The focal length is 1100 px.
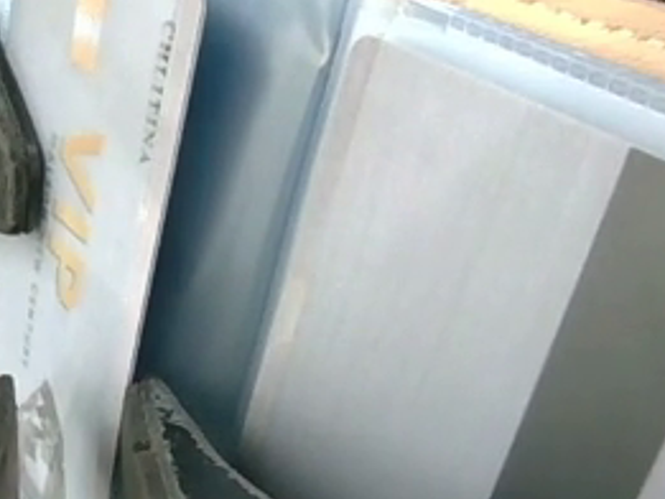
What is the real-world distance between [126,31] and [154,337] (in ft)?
0.13

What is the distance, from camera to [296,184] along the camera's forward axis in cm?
12.7

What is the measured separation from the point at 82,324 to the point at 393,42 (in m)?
0.06

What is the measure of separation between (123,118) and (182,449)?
1.89 inches

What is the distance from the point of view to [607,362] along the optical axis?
0.342 feet

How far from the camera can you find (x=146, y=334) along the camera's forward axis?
0.15m

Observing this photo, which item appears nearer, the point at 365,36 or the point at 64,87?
the point at 365,36

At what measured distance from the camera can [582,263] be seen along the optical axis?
104mm

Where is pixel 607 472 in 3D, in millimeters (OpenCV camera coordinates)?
(24, 20, 106)

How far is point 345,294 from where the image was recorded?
124 millimetres

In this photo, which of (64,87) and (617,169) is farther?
(64,87)

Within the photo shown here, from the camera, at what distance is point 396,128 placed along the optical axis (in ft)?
0.38

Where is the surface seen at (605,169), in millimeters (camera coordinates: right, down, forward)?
(22, -7, 101)

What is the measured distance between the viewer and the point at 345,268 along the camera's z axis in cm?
12.4

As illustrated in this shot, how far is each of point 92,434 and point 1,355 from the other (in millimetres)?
33

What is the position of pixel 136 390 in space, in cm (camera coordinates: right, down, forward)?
(-2.4, 1.7, 13.4)

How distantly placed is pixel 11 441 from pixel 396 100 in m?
0.06

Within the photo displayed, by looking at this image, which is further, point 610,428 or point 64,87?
point 64,87

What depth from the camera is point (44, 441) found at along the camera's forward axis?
0.533 feet

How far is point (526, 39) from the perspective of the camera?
0.349 feet

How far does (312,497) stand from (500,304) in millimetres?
36
